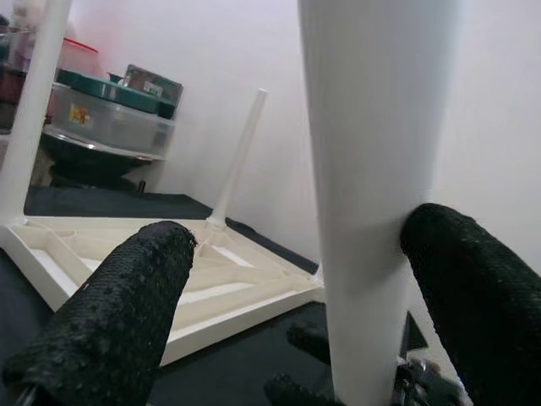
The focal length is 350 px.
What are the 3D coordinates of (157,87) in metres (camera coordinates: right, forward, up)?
(-0.395, 1.193, 0.406)

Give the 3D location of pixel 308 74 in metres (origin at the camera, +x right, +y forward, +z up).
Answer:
(0.009, 0.086, 0.033)

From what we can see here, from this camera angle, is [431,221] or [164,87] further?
[164,87]

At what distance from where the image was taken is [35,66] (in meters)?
0.455

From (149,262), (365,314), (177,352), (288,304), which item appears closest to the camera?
(149,262)

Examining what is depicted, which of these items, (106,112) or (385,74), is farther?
(106,112)

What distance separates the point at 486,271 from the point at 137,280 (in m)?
0.069

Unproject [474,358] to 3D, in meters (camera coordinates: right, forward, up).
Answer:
(0.040, 0.067, -0.030)

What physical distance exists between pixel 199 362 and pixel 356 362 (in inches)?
12.25

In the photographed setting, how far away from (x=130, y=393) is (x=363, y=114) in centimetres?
7.5

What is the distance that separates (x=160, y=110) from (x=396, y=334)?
115.1 cm

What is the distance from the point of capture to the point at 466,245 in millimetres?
74

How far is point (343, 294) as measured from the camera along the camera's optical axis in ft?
0.358

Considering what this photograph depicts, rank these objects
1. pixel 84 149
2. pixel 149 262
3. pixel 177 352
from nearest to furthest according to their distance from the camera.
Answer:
pixel 149 262, pixel 177 352, pixel 84 149

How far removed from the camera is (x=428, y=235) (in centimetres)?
8.5

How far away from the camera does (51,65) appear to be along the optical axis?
46.4 cm

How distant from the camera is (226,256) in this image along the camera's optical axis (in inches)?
27.10

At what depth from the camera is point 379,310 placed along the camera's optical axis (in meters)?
0.111

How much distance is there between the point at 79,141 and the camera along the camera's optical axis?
95.2cm

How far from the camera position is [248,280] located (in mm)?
636

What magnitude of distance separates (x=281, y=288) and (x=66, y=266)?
1.181 feet

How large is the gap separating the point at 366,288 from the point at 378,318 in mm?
16

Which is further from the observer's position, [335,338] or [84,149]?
[84,149]
